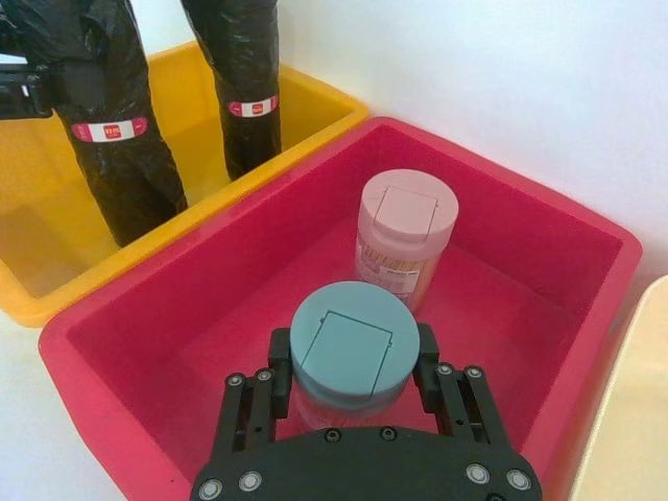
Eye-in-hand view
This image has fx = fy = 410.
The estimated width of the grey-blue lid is 0.05 m.
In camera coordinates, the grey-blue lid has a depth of 0.15 m.
